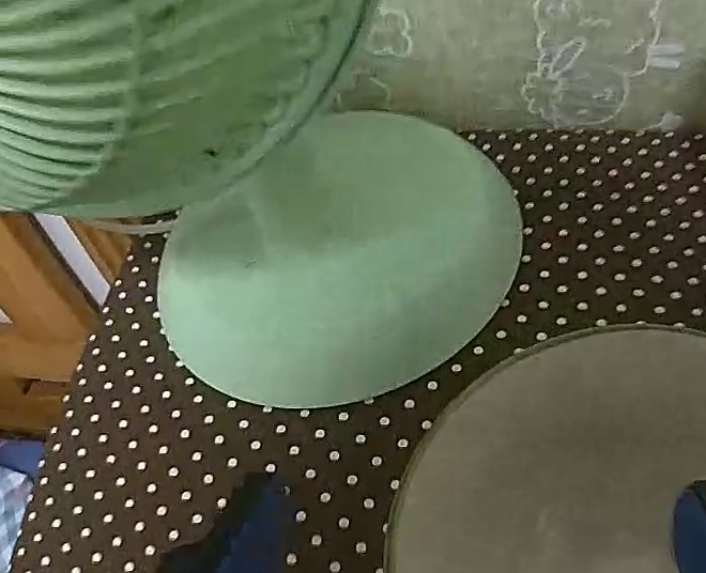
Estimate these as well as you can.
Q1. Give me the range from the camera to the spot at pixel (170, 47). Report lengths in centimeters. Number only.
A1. 10.5

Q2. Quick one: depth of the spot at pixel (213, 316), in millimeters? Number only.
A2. 279

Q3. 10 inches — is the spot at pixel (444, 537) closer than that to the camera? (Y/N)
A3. Y

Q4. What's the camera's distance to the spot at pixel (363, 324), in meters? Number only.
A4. 0.258

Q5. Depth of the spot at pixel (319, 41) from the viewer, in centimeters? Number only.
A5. 11.8

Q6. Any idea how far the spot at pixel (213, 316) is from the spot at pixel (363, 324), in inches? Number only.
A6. 2.7

